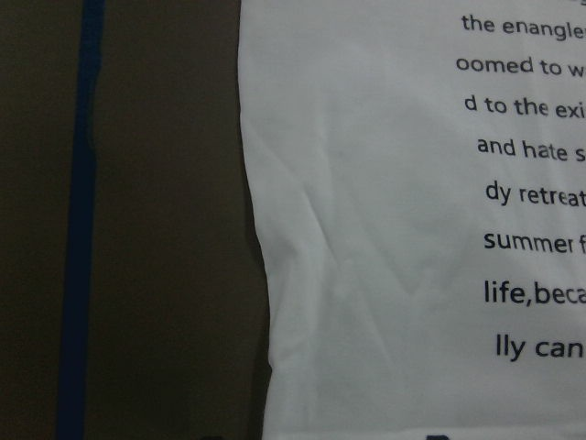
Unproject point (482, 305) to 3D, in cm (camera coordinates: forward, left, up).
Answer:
(18.2, -8.1, -3.6)

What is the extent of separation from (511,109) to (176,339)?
18.6 centimetres

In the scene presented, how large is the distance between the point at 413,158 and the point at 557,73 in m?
0.090

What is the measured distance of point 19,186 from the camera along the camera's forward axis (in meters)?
0.179

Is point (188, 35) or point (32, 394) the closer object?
point (32, 394)

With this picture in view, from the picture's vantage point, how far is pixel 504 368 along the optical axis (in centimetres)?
17.8

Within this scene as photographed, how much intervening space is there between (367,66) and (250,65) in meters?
0.055

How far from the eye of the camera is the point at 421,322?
18.0cm

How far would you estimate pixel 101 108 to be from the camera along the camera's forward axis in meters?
0.189

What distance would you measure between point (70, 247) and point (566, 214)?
22.0 cm

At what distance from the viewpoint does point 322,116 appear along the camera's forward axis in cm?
19.5

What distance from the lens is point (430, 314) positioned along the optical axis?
0.591 feet

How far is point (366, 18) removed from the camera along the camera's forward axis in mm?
207

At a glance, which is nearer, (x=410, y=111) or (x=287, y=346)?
(x=287, y=346)

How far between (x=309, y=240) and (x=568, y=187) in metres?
0.125

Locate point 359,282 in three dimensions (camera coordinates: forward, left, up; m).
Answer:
(0.181, -0.028, -0.026)

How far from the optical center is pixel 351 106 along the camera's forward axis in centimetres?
19.7

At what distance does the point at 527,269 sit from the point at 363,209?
0.075m

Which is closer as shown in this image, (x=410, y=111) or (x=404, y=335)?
(x=404, y=335)

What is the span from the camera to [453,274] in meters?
0.183

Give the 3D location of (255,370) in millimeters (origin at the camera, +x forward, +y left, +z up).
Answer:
(174, 16, -60)
